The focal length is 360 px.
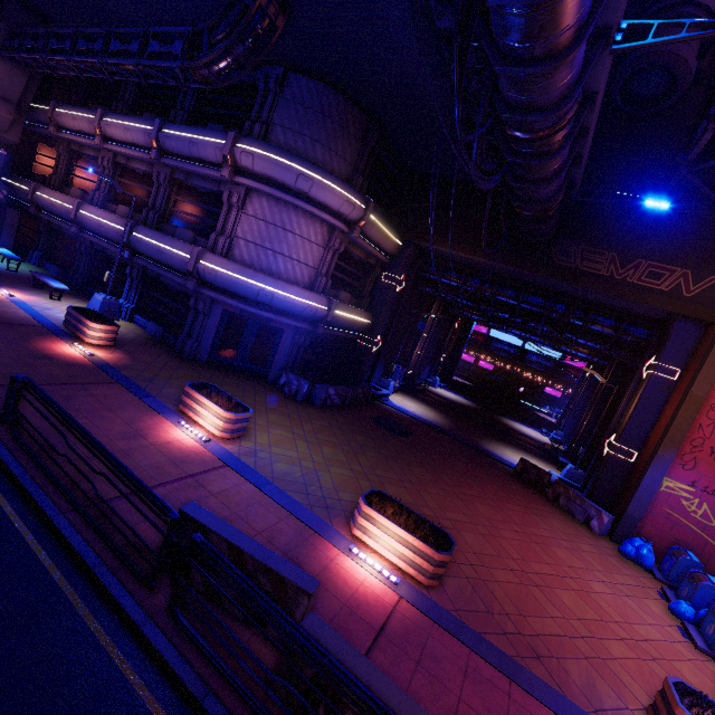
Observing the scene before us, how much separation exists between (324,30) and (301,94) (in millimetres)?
2777

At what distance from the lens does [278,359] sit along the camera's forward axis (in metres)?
16.8

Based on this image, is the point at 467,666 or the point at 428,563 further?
the point at 428,563

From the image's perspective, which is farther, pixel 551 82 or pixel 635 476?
pixel 635 476

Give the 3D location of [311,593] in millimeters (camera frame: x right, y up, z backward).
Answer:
(-655, -3338, -5051)

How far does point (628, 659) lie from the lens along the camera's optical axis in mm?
7562

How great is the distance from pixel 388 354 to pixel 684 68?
18.8 metres

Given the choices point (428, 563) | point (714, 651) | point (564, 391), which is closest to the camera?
point (428, 563)

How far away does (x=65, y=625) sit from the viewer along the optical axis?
4.54 metres

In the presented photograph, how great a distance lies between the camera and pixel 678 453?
513 inches

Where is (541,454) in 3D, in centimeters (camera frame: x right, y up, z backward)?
(1243, -654, -2419)

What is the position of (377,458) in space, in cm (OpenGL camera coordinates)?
(71, -365, -1291)

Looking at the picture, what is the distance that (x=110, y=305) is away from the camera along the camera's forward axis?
1680 centimetres

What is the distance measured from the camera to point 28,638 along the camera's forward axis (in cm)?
426

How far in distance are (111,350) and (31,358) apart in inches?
114

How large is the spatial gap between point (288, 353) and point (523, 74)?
12827 millimetres

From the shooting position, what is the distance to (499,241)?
17781mm

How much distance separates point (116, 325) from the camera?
1367 cm

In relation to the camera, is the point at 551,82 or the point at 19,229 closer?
the point at 551,82

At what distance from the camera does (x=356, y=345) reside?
21.3m

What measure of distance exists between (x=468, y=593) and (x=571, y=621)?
263 cm

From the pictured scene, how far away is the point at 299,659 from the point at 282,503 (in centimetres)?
396

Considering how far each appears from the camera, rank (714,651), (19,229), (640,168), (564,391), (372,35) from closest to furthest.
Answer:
(714,651), (372,35), (640,168), (19,229), (564,391)
